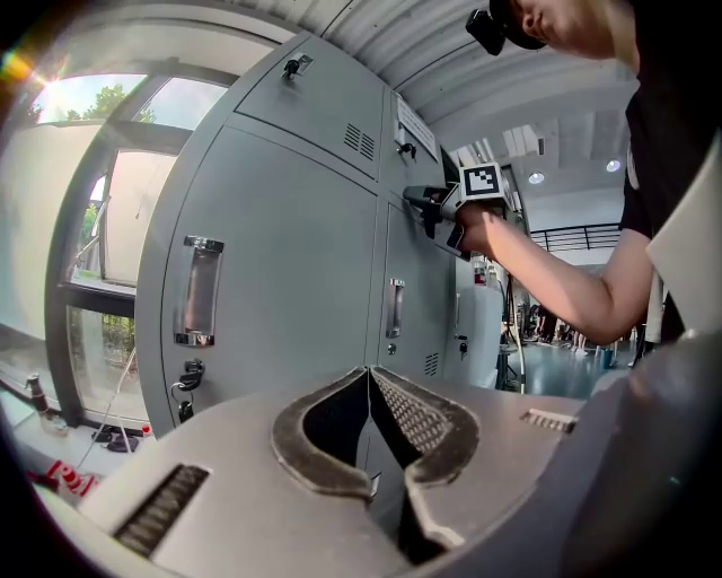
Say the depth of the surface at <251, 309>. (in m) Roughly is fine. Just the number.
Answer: 0.16
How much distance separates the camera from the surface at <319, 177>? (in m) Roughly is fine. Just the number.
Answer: 0.22
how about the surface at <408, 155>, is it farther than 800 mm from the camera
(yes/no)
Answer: no
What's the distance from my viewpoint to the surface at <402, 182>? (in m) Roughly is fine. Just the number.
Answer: 0.35
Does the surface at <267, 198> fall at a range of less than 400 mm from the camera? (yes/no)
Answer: yes
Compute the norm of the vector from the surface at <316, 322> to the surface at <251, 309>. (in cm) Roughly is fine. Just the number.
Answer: 8
